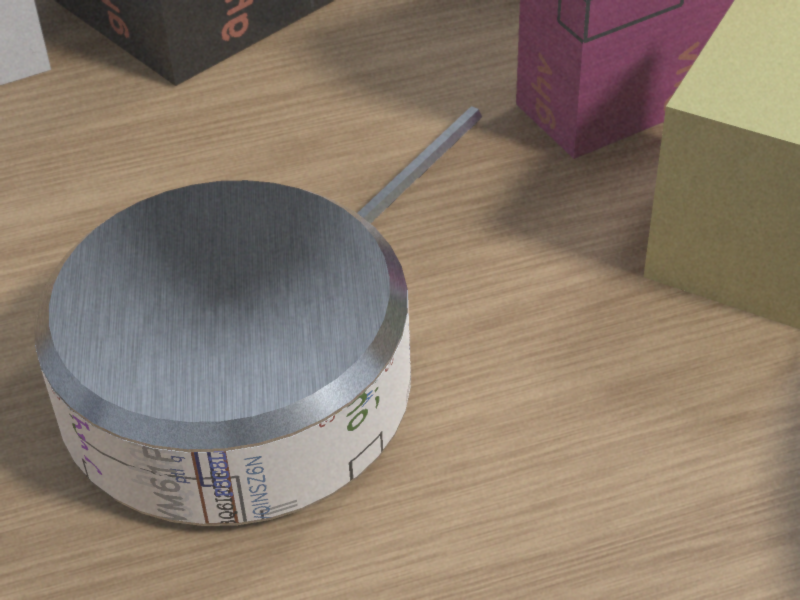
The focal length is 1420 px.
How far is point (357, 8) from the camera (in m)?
0.46
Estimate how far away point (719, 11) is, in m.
0.40
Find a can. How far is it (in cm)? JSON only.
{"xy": [226, 351], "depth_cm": 30.9}
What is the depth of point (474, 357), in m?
0.35
